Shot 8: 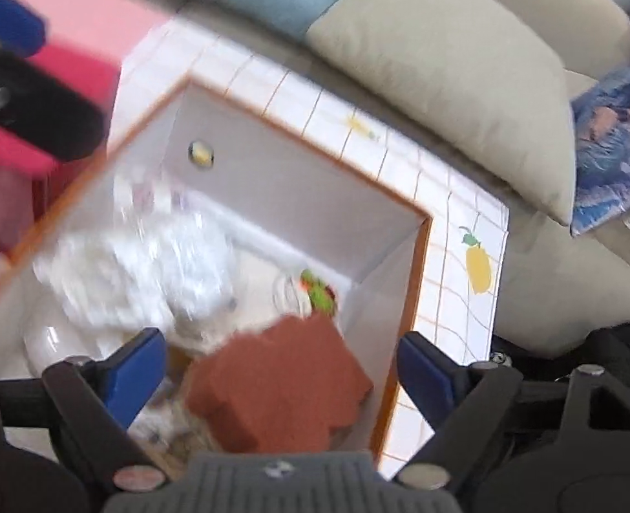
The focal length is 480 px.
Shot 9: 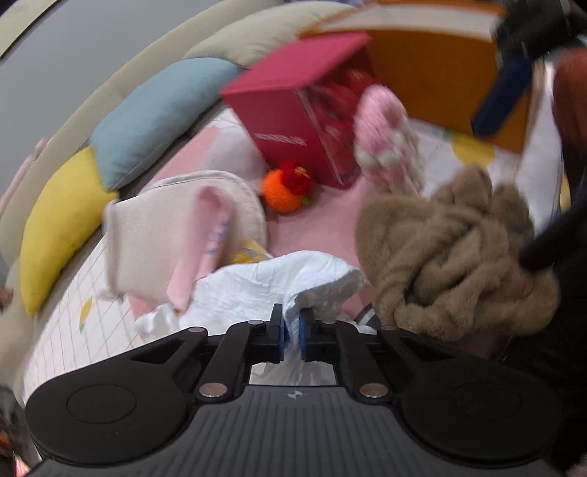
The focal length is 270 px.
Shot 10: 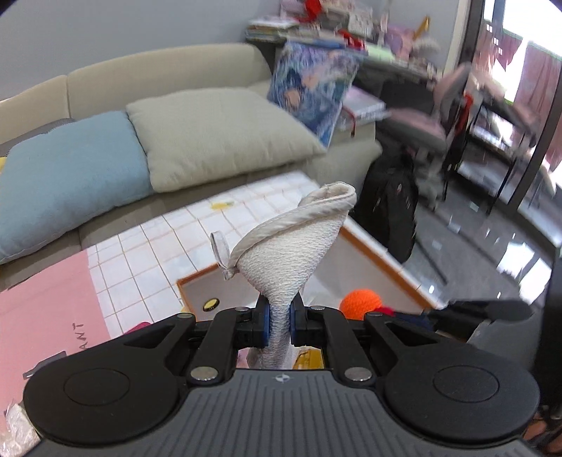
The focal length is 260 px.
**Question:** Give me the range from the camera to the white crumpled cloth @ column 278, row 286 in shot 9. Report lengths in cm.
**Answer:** It's roughly 13.7 centimeters from the lens.

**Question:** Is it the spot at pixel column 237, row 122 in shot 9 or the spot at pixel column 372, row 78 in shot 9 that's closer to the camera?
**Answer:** The spot at pixel column 372, row 78 in shot 9 is closest.

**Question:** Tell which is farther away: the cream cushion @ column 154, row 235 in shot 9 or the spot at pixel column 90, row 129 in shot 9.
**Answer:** The spot at pixel column 90, row 129 in shot 9.

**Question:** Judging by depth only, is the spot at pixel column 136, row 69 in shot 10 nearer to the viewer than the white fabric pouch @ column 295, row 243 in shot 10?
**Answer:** No

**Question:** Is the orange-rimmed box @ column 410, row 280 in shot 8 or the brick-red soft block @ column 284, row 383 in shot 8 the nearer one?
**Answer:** I'd say the brick-red soft block.

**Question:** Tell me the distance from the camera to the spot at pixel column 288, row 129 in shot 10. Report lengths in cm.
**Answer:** I'd say 60.4 centimeters.

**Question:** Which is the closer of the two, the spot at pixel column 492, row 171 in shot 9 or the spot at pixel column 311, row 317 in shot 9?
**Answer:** It looks like the spot at pixel column 311, row 317 in shot 9 is nearer.

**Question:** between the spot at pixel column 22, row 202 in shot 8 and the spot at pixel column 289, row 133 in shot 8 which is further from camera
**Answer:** That would be the spot at pixel column 289, row 133 in shot 8.

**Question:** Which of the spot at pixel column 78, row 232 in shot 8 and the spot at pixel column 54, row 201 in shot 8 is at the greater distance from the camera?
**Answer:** The spot at pixel column 54, row 201 in shot 8 is further away.

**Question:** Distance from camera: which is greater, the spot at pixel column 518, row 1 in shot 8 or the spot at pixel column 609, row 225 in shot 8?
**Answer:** It's the spot at pixel column 518, row 1 in shot 8.

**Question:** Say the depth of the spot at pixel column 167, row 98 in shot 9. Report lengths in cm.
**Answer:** 48.7 centimeters.

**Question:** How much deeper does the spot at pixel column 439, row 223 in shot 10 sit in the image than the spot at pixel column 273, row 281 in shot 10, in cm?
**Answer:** Around 110.1 centimeters deeper.

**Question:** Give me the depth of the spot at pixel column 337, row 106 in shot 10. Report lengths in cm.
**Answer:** The camera is 70.8 centimeters from the spot at pixel column 337, row 106 in shot 10.

